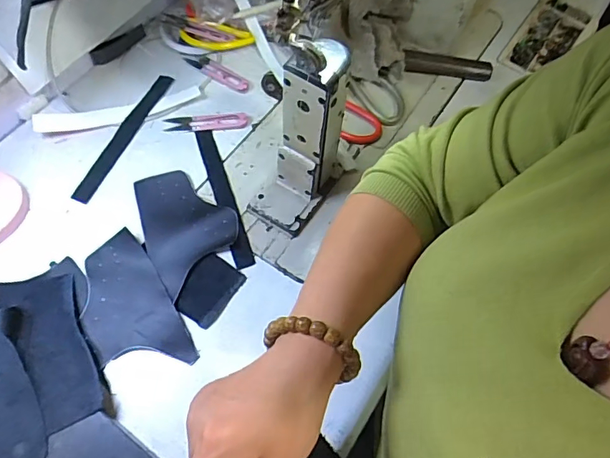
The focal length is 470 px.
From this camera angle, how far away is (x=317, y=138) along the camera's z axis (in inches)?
18.24

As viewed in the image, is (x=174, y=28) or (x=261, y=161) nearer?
(x=261, y=161)

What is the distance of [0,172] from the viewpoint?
1.761 feet

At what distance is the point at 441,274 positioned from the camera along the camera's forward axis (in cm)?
30.3

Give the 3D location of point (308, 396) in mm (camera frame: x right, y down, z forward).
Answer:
(2, 93, 261)

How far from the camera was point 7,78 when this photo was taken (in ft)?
1.825

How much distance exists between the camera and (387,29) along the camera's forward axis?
1.975 feet

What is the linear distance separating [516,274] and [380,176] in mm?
141

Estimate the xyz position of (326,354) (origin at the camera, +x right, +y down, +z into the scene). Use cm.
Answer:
(1.3, 7.3, 27.6)

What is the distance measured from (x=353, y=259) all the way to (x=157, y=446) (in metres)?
0.266

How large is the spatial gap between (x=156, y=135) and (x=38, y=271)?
207mm

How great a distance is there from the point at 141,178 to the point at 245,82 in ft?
0.614

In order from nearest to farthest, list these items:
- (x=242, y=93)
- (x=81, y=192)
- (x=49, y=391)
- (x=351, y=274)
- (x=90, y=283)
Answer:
(x=351, y=274) < (x=49, y=391) < (x=90, y=283) < (x=81, y=192) < (x=242, y=93)

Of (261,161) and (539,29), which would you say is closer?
(261,161)

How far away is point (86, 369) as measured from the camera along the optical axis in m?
0.434

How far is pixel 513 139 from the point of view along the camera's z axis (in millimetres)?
301

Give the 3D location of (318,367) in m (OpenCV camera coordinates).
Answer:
(0.008, 0.079, 0.270)

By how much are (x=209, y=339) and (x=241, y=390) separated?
22.9 centimetres

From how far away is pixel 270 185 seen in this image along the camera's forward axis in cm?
54.8

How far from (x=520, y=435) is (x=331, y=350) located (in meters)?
0.106

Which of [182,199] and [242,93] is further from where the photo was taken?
[242,93]

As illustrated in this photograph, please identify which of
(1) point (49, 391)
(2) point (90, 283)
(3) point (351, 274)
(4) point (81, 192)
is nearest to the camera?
(3) point (351, 274)

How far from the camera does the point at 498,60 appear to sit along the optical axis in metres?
0.657
